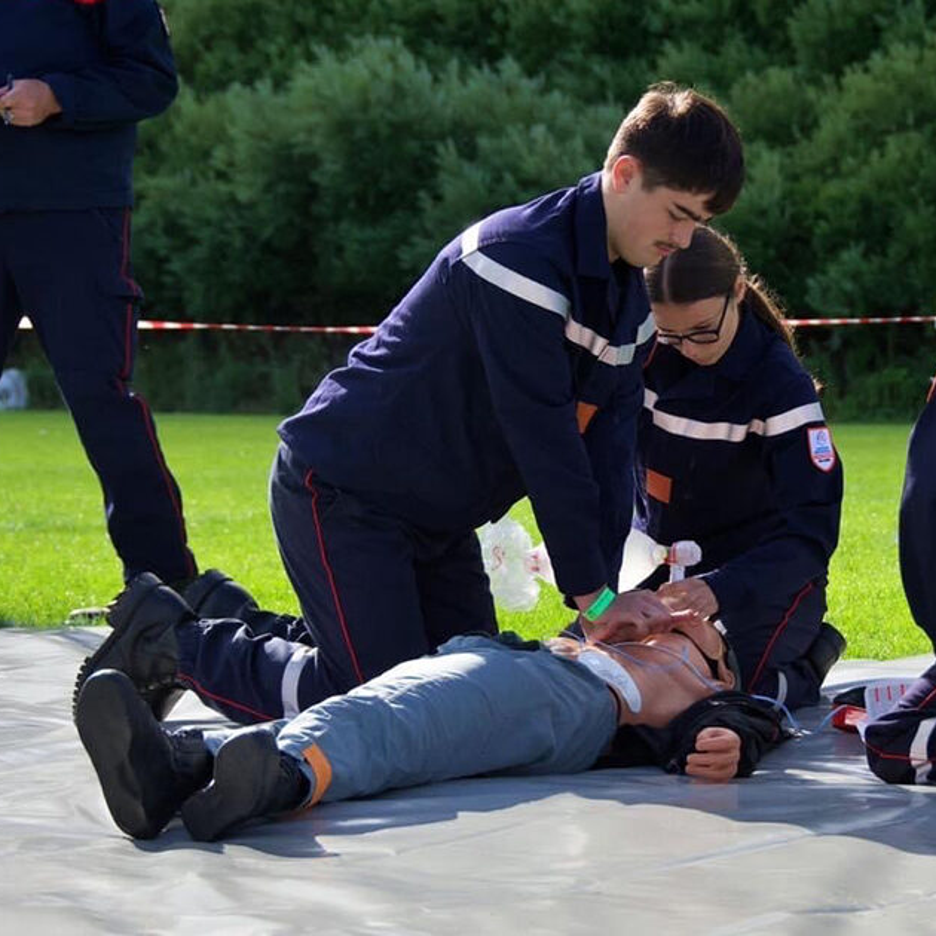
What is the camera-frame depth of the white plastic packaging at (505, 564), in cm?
637.5
